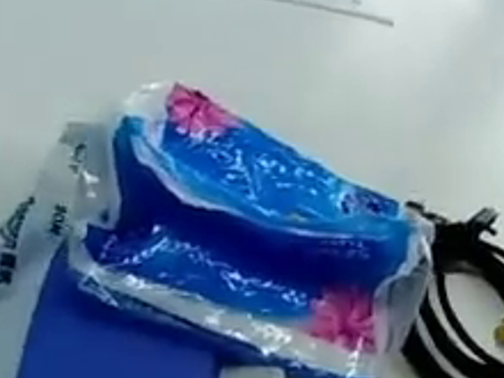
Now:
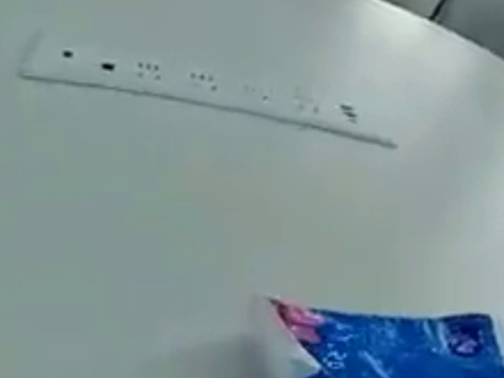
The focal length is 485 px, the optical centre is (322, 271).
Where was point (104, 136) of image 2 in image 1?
[199, 11]
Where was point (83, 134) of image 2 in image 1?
[186, 10]
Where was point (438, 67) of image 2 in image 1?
out of view
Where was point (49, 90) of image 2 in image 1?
out of view
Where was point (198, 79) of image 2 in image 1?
out of view
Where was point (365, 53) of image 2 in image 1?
out of view
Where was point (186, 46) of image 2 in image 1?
out of view
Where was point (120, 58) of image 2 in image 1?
out of view
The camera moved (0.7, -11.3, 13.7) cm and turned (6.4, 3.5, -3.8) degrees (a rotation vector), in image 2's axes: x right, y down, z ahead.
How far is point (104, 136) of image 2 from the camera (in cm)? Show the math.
In image 1: (199, 11)
Lens distortion: too large to triangulate
Depth ~ 24.0 cm
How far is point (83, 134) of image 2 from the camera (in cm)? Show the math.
In image 1: (186, 10)
Lens distortion: too large to triangulate
Depth ~ 23.5 cm
